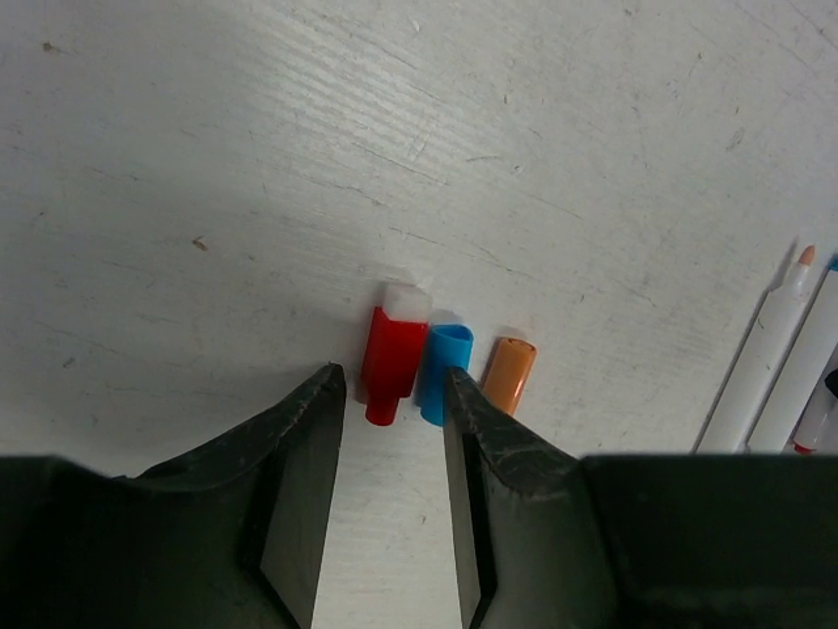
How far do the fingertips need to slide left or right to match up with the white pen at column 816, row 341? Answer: right 17.9 centimetres
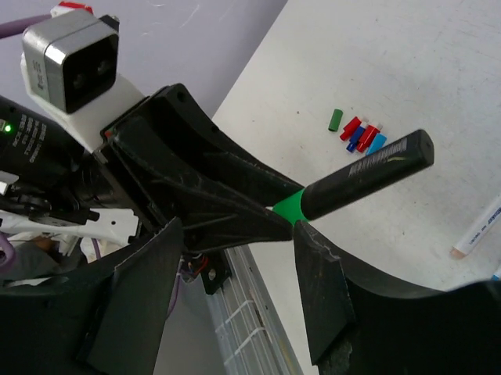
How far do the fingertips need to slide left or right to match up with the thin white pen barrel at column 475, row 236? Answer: right 20.3 centimetres
